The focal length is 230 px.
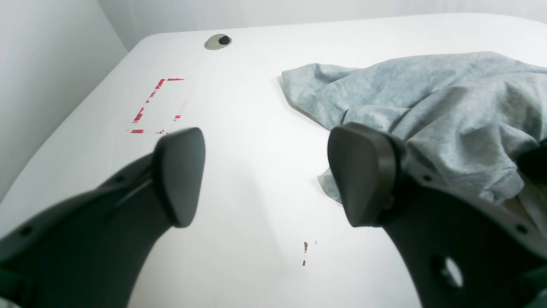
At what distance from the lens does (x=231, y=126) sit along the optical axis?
36.7cm

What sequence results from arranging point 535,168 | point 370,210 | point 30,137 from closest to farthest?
1. point 370,210
2. point 535,168
3. point 30,137

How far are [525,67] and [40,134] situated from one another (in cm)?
87.1

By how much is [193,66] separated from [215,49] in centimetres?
7.7

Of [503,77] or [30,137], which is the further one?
[30,137]

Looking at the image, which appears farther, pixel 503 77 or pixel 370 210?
pixel 503 77

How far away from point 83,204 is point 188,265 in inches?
8.30

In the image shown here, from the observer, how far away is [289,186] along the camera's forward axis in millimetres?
284

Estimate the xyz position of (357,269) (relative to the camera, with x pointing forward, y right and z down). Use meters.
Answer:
(0.217, 0.075, 0.106)

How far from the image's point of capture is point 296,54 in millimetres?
489

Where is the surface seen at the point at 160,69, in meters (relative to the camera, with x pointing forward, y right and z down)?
(0.517, -0.262, -0.196)

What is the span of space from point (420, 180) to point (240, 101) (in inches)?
14.46

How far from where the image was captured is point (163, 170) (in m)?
0.077

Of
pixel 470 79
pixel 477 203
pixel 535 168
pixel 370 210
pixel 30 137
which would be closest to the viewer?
pixel 477 203

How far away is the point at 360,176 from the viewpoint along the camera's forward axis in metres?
0.082

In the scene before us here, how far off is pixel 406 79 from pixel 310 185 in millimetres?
198

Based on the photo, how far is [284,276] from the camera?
0.222m

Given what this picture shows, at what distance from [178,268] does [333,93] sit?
0.290 m

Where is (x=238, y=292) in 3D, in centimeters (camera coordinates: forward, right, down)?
(21.8, -3.7, 12.8)

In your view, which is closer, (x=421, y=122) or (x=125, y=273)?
(x=125, y=273)

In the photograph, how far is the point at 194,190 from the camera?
0.331ft

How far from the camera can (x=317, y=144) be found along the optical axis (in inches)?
12.69

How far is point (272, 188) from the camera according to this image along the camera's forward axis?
0.940 feet
